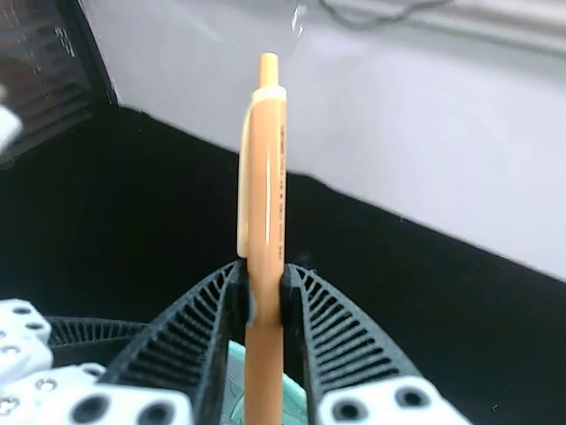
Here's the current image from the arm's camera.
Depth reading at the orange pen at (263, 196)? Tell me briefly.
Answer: Close to 12.9 centimeters.
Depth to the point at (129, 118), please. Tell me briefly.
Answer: The depth is 62.0 centimeters.
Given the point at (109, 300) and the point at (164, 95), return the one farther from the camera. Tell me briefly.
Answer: That would be the point at (164, 95).
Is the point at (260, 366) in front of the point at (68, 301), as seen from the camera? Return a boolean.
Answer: True
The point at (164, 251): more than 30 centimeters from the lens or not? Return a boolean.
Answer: True
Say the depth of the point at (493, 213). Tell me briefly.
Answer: Around 41.5 centimeters.
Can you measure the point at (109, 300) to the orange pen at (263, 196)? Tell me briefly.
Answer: Straight line: 39.0 centimeters.
